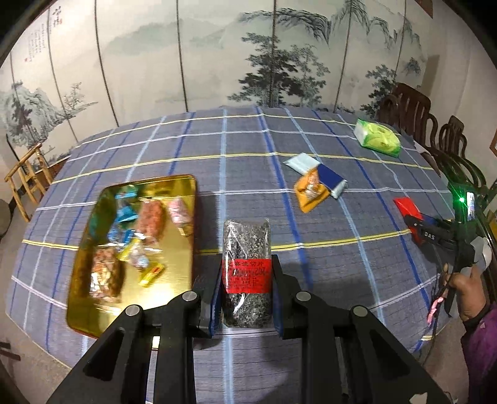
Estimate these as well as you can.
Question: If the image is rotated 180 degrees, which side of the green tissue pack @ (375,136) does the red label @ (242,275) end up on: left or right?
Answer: right

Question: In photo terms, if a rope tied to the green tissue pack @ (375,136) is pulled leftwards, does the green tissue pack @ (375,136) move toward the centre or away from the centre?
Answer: toward the centre

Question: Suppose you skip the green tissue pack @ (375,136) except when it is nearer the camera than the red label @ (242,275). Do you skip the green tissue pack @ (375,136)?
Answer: yes

